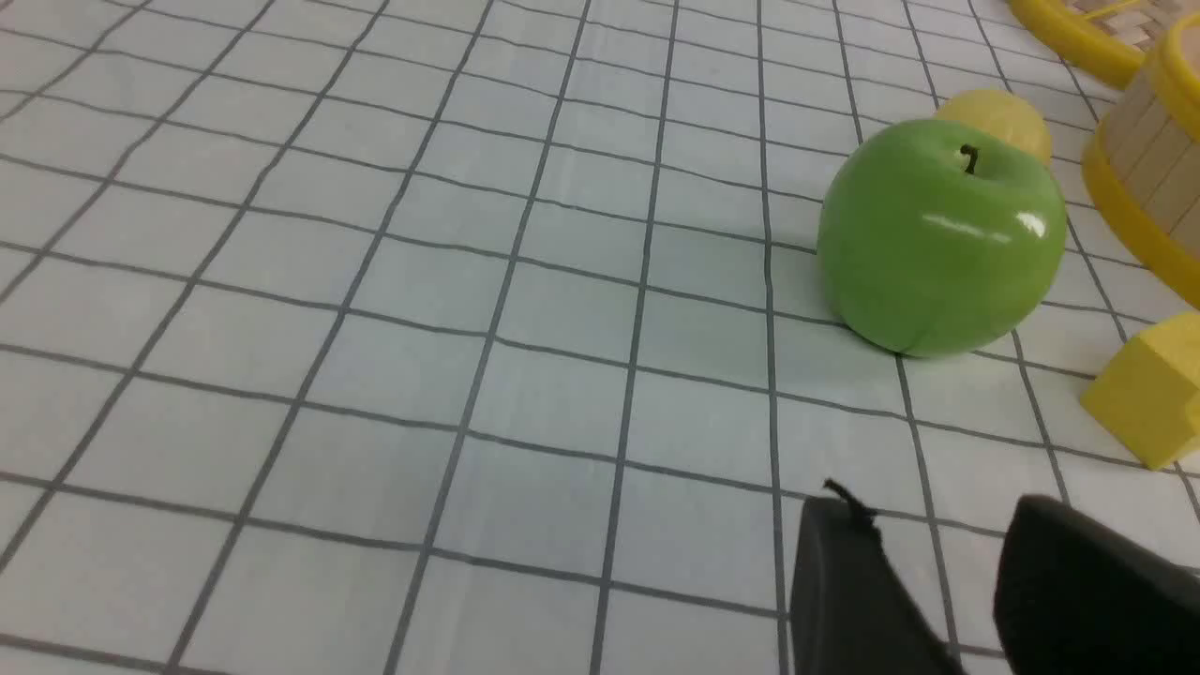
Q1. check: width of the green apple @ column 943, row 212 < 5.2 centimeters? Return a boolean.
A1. False

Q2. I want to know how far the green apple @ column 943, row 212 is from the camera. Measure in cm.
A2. Approx. 26.0 centimeters.

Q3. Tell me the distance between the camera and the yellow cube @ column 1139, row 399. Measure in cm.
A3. Approx. 28.2 centimeters.

